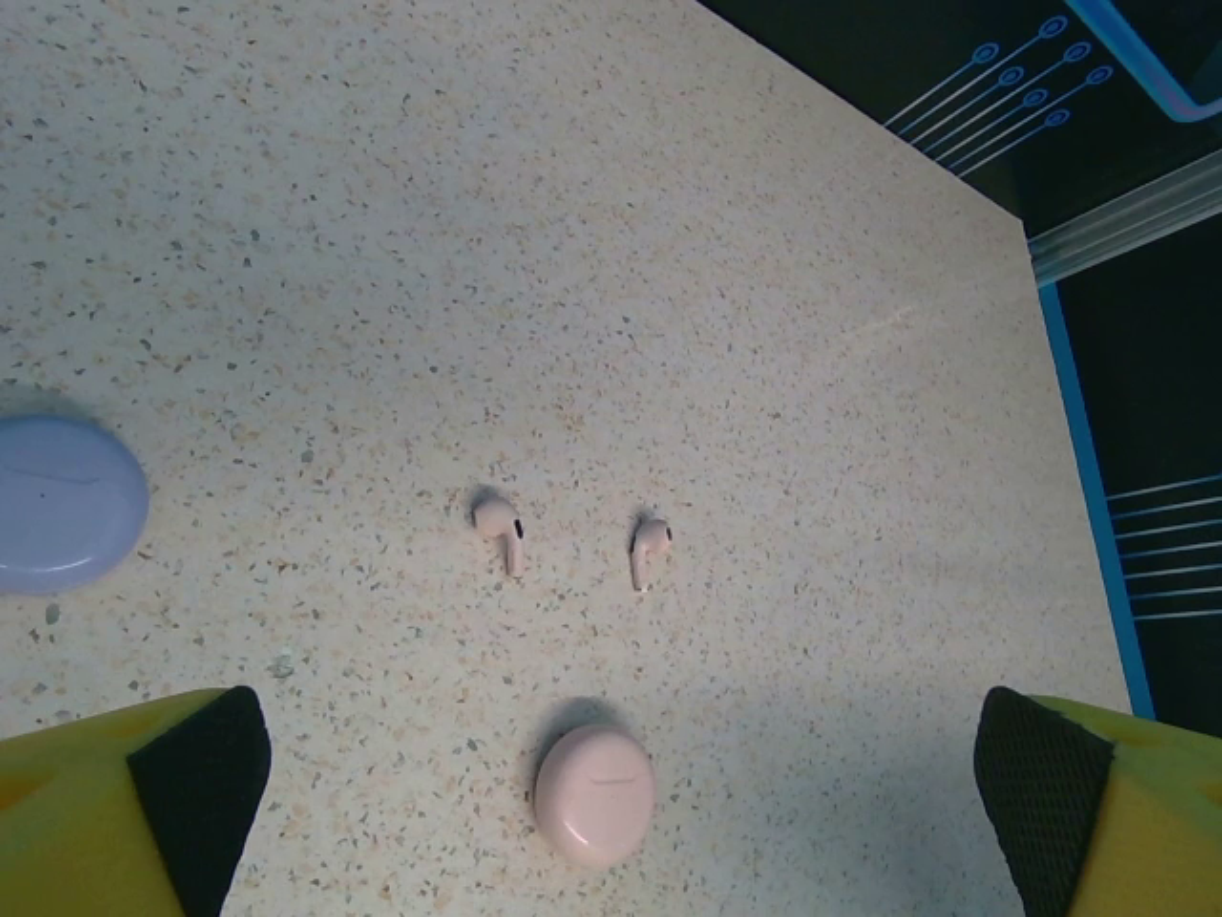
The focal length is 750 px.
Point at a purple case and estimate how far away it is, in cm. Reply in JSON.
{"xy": [58, 501], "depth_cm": 19.7}
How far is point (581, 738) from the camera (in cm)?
27.6
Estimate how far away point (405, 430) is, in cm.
28.4
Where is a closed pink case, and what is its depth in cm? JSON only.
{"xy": [594, 791], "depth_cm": 26.8}
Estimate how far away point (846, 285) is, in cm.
50.1
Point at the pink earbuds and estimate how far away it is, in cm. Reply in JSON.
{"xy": [501, 533], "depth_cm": 28.8}
